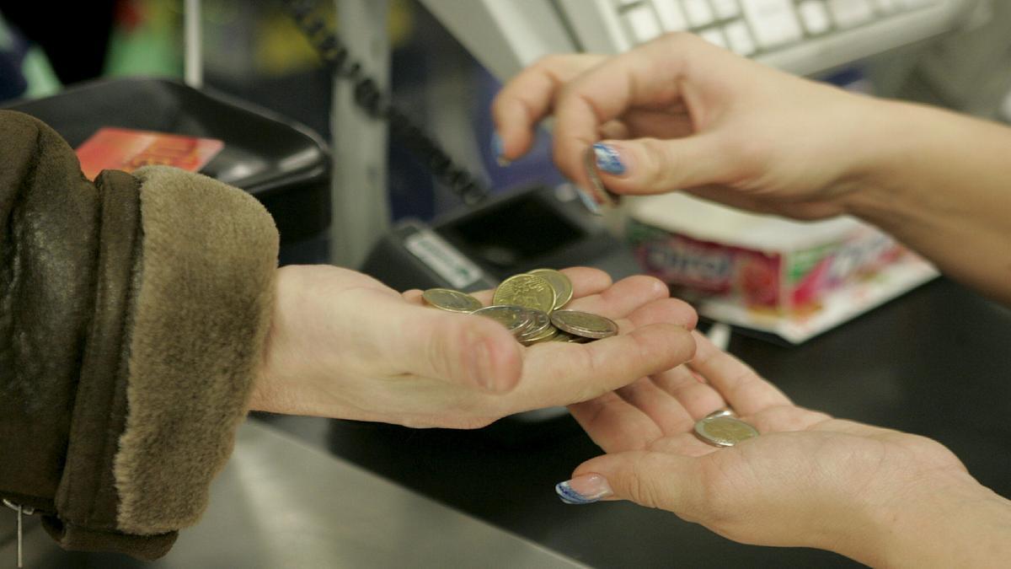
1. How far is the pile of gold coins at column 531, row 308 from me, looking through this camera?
about 22.4 in
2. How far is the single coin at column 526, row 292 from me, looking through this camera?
about 23.6 in
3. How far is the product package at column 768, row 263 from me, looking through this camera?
about 27.4 in
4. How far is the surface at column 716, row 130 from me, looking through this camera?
about 25.6 in
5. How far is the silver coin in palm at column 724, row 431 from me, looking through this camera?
about 22.0 in
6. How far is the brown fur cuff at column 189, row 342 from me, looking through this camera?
about 18.9 in
